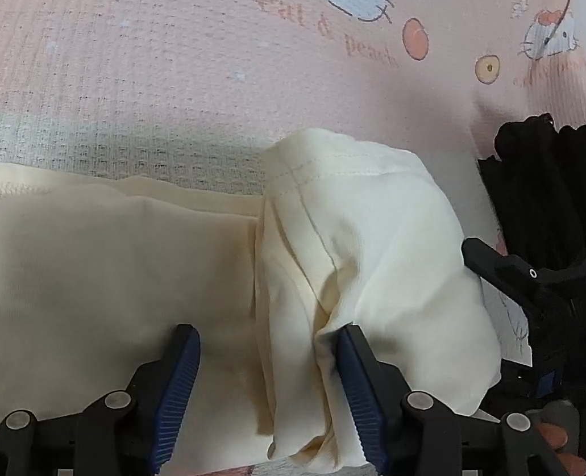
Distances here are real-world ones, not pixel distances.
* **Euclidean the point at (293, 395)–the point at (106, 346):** 6.6 centimetres.
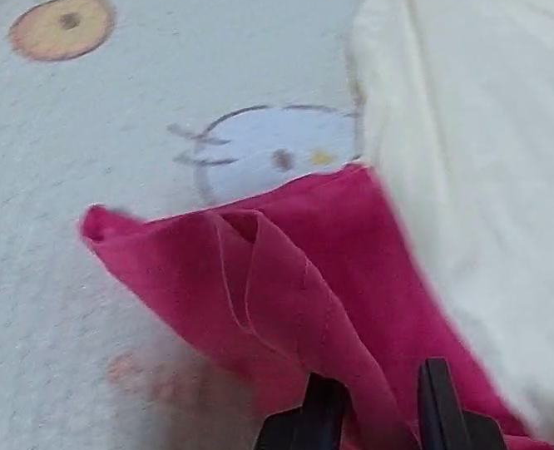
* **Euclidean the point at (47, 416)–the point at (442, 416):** 14.9 centimetres.
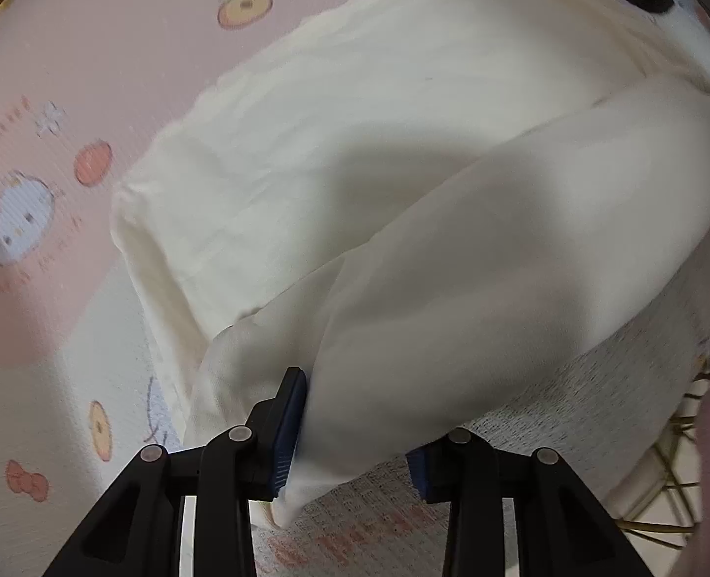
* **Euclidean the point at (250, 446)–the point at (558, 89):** 25.5 centimetres.
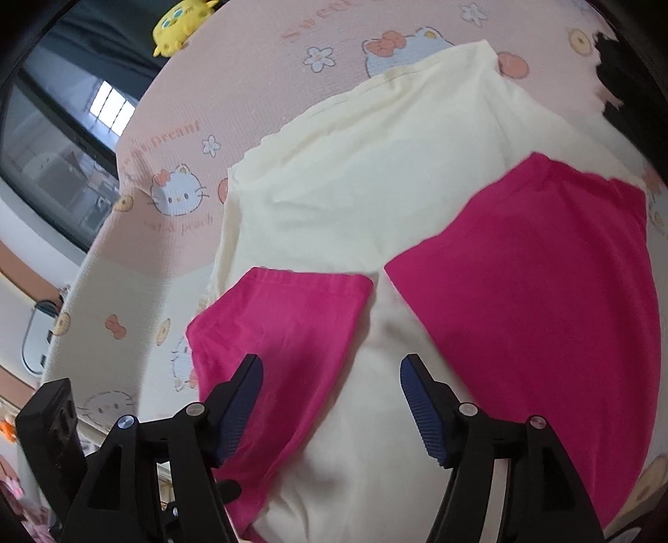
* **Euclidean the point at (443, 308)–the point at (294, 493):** 19.5 centimetres.
